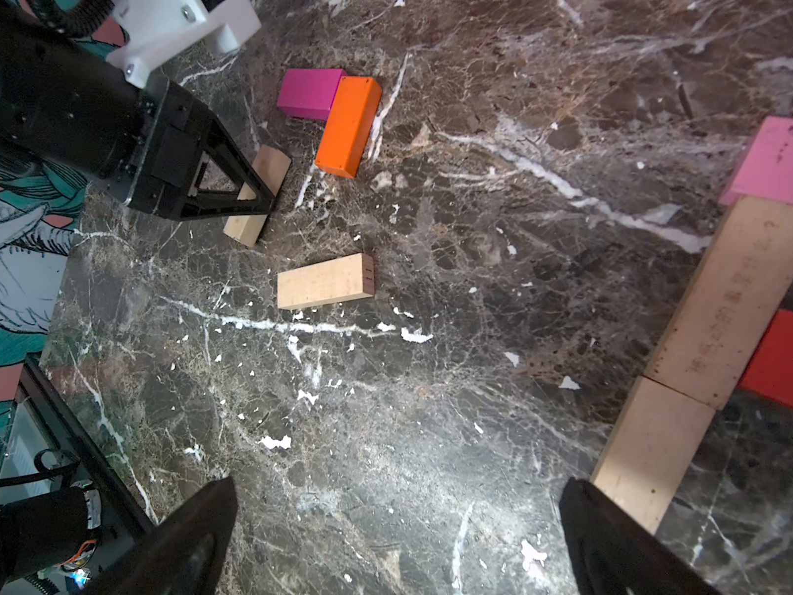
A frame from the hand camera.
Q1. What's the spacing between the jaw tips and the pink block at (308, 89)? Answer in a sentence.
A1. The straight-line distance between the gripper tips and the pink block at (308, 89) is 26.4 cm.

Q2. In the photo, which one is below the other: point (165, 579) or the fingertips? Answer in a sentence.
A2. Point (165, 579) appears below the fingertips in the photo.

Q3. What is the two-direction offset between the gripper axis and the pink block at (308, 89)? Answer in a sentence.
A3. Aligning the claw with the pink block at (308, 89) in the gripper frame takes 6.7 cm left and 11.1 cm up.

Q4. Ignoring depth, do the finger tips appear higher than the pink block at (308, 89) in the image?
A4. No.

